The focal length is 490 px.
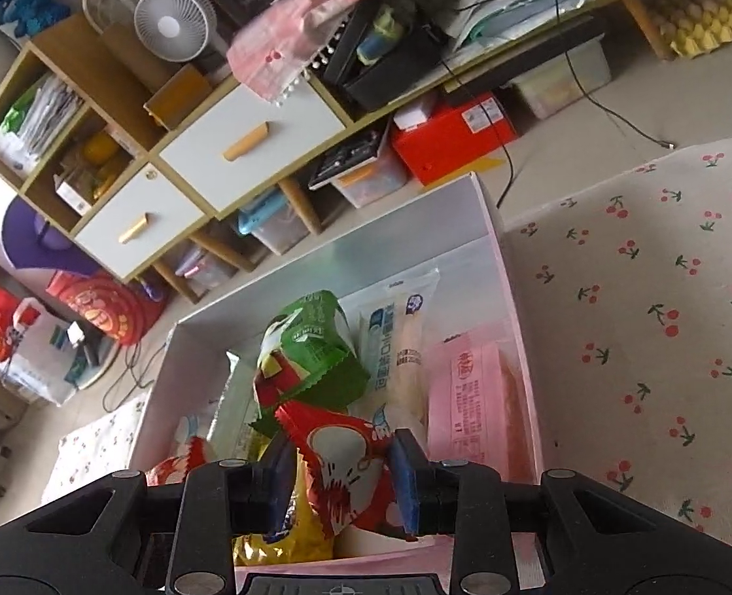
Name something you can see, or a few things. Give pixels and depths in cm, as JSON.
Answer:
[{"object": "pink packet", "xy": [476, 396], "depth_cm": 19.0}]

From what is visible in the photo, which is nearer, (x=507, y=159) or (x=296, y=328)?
(x=296, y=328)

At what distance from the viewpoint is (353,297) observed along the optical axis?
0.318 meters

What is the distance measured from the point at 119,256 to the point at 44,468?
91.7 centimetres

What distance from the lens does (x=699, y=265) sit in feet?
0.619

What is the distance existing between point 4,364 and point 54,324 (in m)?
0.253

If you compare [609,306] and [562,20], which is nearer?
[609,306]

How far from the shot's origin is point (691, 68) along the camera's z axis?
27.85 inches

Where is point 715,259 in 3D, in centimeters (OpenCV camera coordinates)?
(16.2, -2.0, 18.4)

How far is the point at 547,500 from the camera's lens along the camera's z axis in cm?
8.0

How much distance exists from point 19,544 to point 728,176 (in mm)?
306

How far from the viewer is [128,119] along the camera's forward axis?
913 millimetres

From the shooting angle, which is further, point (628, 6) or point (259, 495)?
point (628, 6)

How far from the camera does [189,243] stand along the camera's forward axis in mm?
1187

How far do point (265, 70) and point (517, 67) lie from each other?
451 millimetres

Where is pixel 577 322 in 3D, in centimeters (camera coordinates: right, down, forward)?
(9.9, 1.1, 21.4)

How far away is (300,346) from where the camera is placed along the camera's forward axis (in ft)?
0.706

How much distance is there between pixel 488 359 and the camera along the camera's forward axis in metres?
0.199
